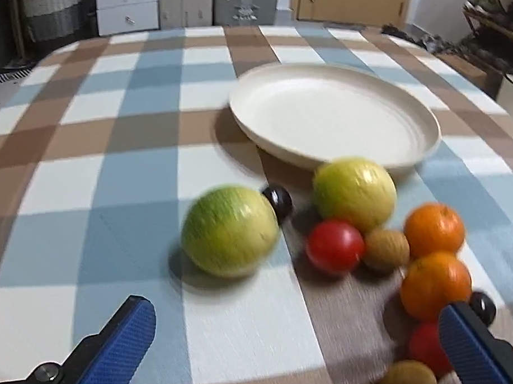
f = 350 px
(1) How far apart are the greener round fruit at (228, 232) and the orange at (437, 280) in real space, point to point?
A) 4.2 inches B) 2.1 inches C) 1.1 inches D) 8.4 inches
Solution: A) 4.2 inches
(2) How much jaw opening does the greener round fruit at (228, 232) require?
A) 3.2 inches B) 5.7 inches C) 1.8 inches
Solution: C) 1.8 inches
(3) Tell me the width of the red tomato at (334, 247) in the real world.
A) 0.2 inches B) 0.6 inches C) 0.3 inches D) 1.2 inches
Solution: D) 1.2 inches
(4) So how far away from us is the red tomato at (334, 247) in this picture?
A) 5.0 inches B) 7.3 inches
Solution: B) 7.3 inches
